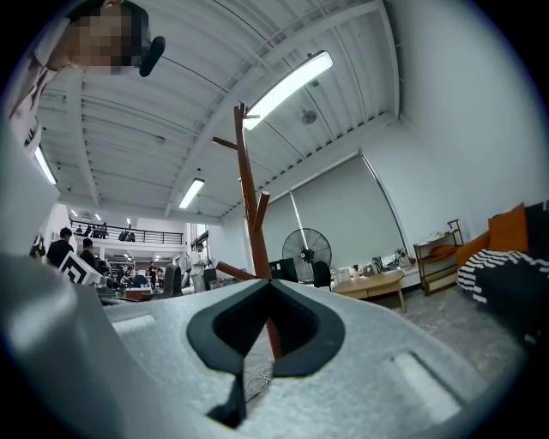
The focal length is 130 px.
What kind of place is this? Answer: A large indoor workspace or studio
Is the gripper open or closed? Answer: Open
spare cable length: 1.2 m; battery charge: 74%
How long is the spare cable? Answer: 1.2 m
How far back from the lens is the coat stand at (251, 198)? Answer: 0.31 metres.
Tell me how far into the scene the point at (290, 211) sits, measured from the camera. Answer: 3.08 metres.
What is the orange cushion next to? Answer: The orange cushion is next to a black and white striped cloth.
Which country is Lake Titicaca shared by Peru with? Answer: Bolivia
